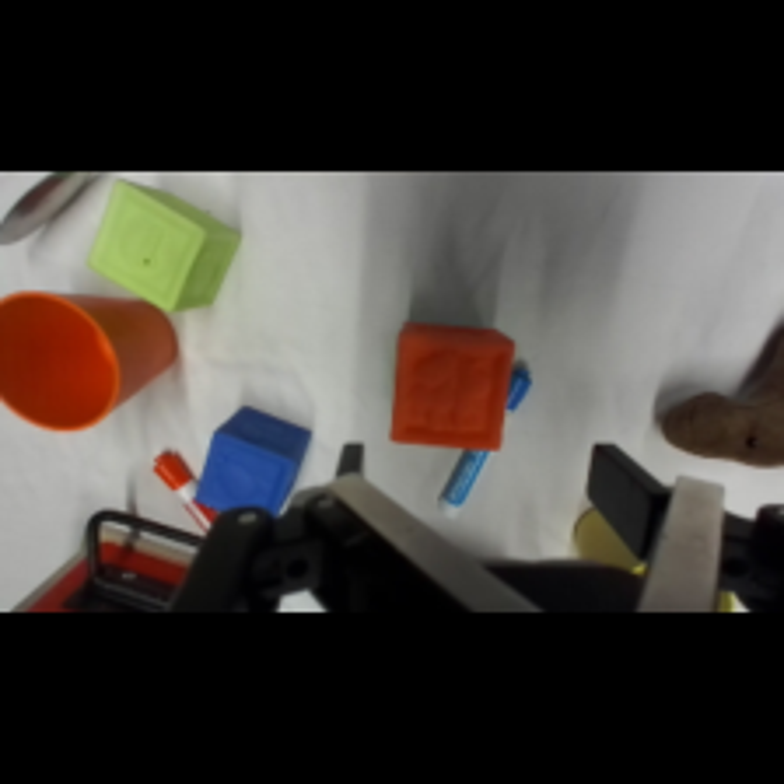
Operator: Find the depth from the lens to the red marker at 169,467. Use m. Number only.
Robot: 0.320
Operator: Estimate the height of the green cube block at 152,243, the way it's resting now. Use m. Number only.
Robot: 0.050
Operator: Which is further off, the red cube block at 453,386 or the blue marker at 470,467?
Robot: blue marker
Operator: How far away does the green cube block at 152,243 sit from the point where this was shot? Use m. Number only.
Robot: 0.240
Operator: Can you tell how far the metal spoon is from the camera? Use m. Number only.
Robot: 0.257
